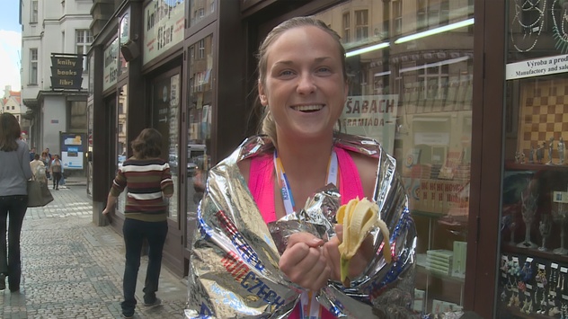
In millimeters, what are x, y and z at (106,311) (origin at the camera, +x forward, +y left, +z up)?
(5605, 1825, -1562)

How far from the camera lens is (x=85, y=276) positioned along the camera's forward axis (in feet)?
23.4

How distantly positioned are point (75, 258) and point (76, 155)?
21.7 meters

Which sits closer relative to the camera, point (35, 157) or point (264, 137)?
point (264, 137)

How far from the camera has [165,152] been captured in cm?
880

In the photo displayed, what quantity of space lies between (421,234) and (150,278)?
127 inches

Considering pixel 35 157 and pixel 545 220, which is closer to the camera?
pixel 545 220

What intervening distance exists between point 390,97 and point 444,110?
588 mm

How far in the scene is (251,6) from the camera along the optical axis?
5215mm

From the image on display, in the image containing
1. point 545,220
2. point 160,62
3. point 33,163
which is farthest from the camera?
point 33,163

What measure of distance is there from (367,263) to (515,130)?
6.09 feet

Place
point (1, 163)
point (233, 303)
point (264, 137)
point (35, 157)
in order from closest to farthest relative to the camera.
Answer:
point (233, 303)
point (264, 137)
point (1, 163)
point (35, 157)

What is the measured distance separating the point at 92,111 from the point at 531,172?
12.4 m

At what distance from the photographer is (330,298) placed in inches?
53.0

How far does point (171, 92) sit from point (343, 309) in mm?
7279

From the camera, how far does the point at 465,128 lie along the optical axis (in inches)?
126

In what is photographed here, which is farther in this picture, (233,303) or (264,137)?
(264,137)

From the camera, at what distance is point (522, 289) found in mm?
2859

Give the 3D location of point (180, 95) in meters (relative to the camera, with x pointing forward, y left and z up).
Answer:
(7.40, 1.41, 0.87)

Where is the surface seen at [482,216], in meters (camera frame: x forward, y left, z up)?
(2.86, -1.04, -0.30)

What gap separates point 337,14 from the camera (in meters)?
4.41

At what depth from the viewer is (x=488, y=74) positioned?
2834 millimetres

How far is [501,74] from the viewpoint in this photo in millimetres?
2775
